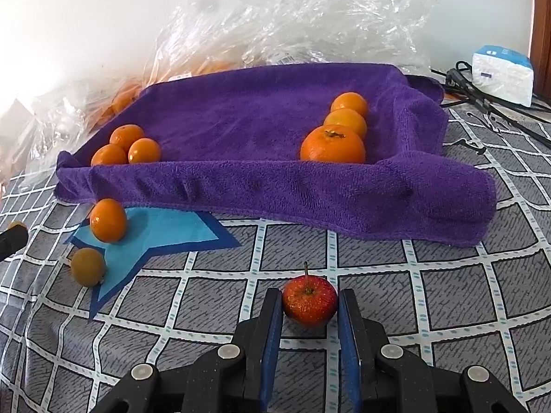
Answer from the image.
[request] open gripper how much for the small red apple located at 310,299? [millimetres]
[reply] 23 millimetres.
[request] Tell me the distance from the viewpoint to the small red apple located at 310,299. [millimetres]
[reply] 109 millimetres.
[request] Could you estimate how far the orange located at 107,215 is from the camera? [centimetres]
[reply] 16.8 centimetres.
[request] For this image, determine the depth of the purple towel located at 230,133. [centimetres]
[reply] 25.5 centimetres.
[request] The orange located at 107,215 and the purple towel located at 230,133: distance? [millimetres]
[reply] 137 millimetres.
